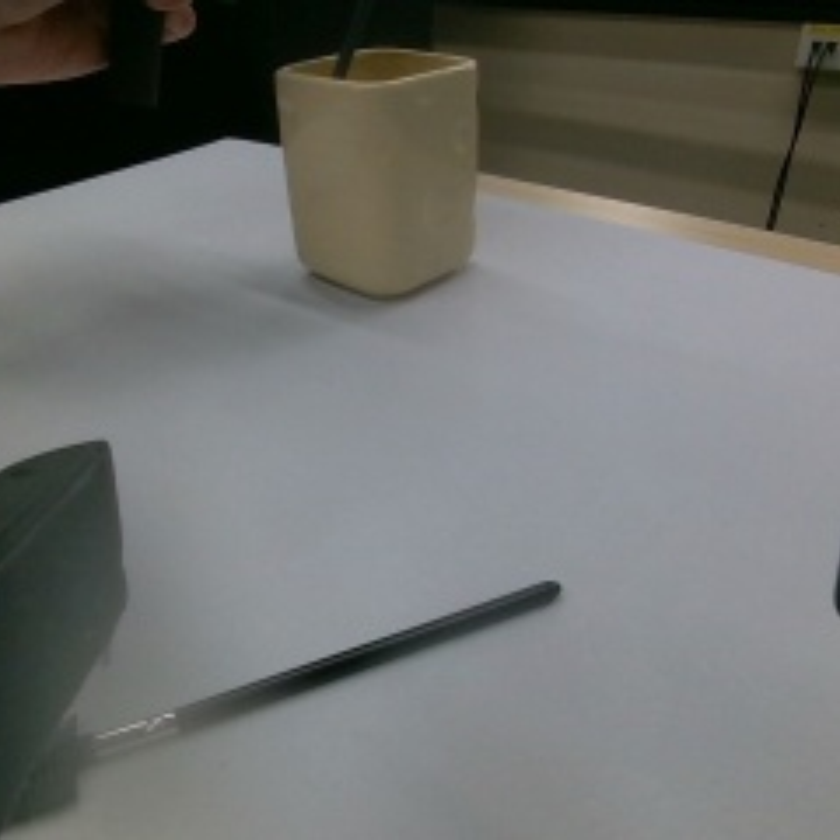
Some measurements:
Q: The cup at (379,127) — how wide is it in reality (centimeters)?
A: I'd estimate 9.6cm.
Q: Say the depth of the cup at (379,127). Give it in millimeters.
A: Maybe 347mm.
